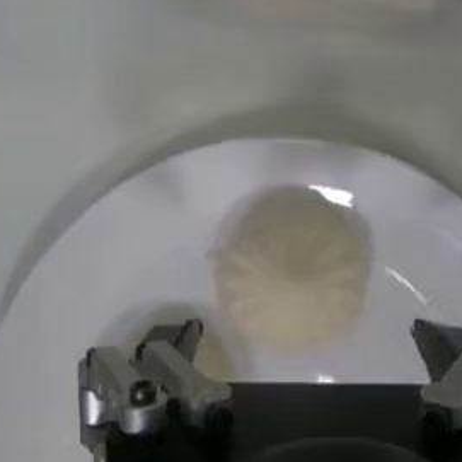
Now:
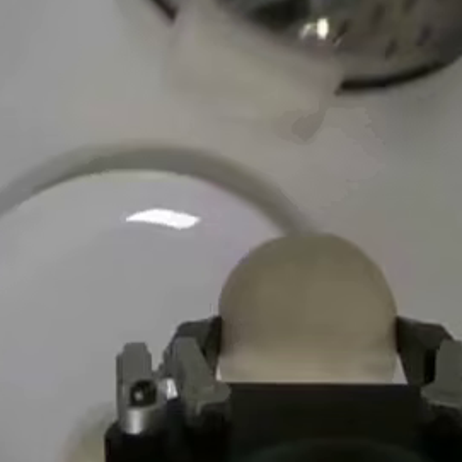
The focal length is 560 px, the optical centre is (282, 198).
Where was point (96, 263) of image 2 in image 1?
[183, 295]
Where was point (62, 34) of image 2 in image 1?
[71, 7]
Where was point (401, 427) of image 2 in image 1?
on the gripper
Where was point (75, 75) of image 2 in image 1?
[100, 55]
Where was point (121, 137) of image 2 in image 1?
[177, 120]
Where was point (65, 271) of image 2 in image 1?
[145, 316]
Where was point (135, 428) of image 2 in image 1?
on the gripper
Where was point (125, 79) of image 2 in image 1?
[164, 44]
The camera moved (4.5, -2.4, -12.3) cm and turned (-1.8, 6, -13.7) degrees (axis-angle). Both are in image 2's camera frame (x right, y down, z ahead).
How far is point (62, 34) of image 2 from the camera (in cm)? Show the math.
In image 1: (71, 7)
Lens distortion: small
Without the rotation = (71, 7) rotated by (1.8, -6, 13.7) degrees = (56, -76)
Parallax in y = -76 − 34 = -110 px
Pixels from centre = -76 − 198 = -274 px
Depth = (focal length × move down − pixels from centre × move ahead) / parallax = (560 × (-2.4) − (-274) × (-12.3)) / (-110) = (-1344 − 3370.2) / (-110) = -4714.2 / (-110) = 42.9 cm
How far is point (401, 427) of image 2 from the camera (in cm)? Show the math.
In image 1: it moves with the camera, so can't triangulate
Estimated depth ≈ 14.6 cm
